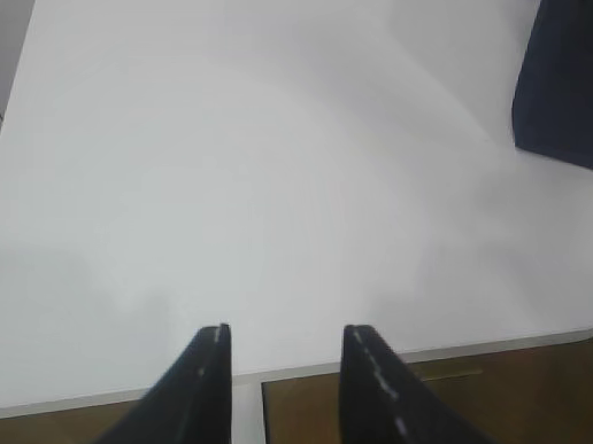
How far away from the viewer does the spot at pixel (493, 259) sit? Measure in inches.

Approx. 14.8 inches

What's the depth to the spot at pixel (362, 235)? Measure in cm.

Approx. 39.3 centimetres

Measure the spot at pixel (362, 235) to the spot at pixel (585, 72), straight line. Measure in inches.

Approx. 6.6 inches

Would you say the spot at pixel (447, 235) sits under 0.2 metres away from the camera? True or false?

False

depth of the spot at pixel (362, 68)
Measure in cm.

Approx. 49.0 centimetres

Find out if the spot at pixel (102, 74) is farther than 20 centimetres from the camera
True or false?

True

